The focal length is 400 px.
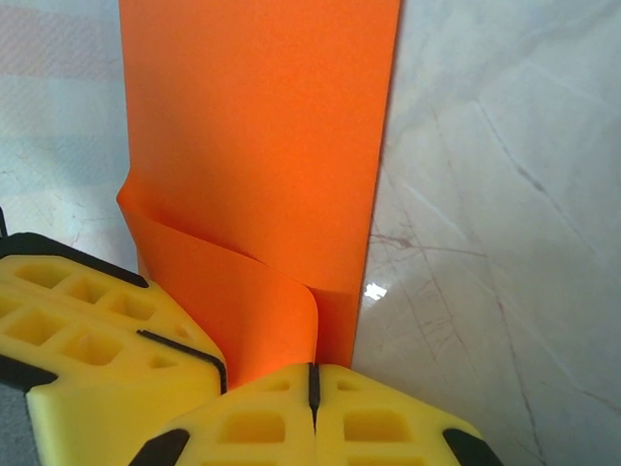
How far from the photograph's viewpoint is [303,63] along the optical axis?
8.0 centimetres

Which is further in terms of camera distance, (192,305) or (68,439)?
(192,305)

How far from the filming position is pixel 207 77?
0.327 feet

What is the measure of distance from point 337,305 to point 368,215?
22mm

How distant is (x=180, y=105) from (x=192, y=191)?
24mm

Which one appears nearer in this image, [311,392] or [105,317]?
[311,392]

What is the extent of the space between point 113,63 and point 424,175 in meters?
0.115

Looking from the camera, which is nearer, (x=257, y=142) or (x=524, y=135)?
(x=524, y=135)

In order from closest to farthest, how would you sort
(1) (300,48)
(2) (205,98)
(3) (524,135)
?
1. (3) (524,135)
2. (1) (300,48)
3. (2) (205,98)

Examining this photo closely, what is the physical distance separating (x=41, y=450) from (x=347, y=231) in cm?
7.1

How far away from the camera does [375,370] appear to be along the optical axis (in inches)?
3.33

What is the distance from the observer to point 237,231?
0.104 m

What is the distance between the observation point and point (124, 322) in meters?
0.096

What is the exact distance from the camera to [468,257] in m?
0.066

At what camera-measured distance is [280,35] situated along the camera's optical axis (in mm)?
82

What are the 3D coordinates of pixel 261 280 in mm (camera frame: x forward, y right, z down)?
(100, -12, 12)

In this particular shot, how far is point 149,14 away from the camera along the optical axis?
0.111 meters

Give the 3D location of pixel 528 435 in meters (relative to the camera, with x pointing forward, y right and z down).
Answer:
(0.066, 0.036, 0.034)

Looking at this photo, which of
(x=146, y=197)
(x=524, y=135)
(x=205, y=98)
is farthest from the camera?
(x=146, y=197)

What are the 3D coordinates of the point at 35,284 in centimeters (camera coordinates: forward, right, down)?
(10.2, -7.1, 1.3)

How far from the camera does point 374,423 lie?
0.234ft

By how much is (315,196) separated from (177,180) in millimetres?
53
